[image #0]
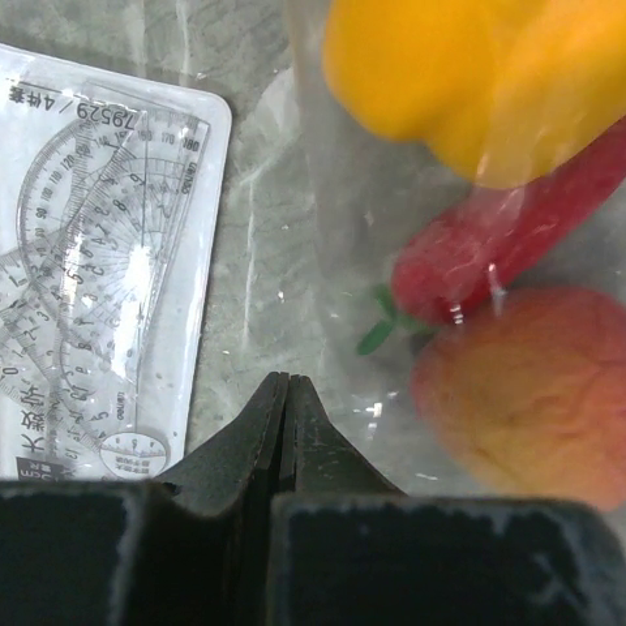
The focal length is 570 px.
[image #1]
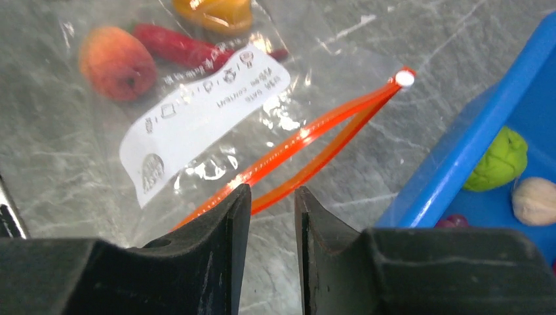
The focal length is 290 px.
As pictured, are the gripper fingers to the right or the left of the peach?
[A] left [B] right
B
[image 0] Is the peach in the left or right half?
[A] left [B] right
B
